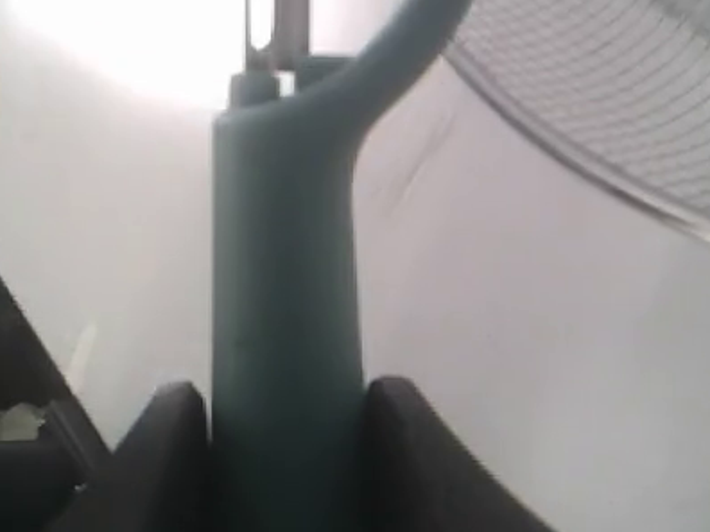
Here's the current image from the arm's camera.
- depth at the point at (142, 219) (millimetres): 513
- depth at the point at (27, 131) (millimetres): 667
- depth at the point at (536, 495) (millimetres): 296
